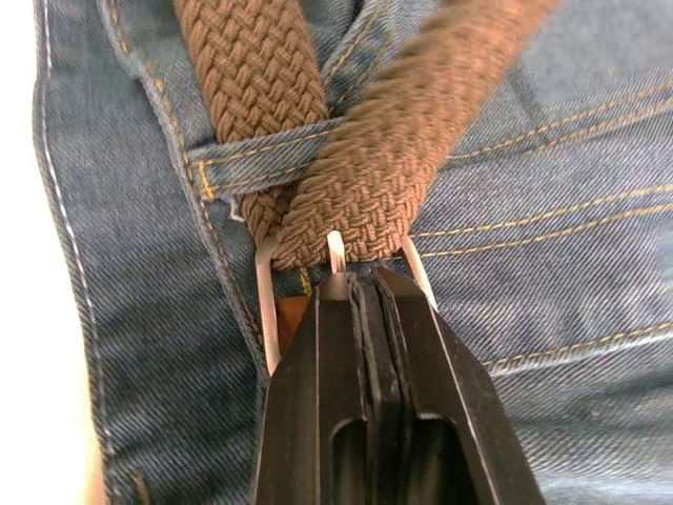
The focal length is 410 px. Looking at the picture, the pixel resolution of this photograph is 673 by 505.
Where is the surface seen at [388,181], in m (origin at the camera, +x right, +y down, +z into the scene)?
(0.012, -0.016, 0.096)

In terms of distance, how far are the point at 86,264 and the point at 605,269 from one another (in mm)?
138

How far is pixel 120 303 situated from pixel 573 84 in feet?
0.519

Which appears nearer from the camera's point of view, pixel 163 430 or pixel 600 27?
pixel 163 430

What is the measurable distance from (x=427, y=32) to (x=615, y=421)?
0.347ft

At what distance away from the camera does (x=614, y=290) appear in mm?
114

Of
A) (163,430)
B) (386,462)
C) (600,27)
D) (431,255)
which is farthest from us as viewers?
(600,27)

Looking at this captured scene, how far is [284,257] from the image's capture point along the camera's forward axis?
9.8 centimetres

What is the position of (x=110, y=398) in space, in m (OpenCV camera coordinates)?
(-0.050, 0.034, 0.092)

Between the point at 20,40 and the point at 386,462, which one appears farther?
the point at 20,40

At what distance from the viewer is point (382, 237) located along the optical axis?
0.100 meters

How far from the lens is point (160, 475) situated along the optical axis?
0.292ft

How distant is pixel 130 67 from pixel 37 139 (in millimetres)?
31

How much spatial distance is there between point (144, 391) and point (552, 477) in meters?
0.096

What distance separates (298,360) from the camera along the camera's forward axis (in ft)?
0.211

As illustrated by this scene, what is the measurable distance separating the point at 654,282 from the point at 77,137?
0.163m

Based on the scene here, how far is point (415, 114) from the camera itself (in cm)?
9.5

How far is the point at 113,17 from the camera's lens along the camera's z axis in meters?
0.110

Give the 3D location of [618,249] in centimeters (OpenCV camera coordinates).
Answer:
(8.1, 0.0, 11.8)

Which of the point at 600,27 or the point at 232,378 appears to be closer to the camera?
the point at 232,378

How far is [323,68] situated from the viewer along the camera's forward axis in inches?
4.62

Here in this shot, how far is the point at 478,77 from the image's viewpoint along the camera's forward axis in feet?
0.326

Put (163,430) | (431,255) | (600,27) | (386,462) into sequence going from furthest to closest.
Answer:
(600,27) → (431,255) → (163,430) → (386,462)
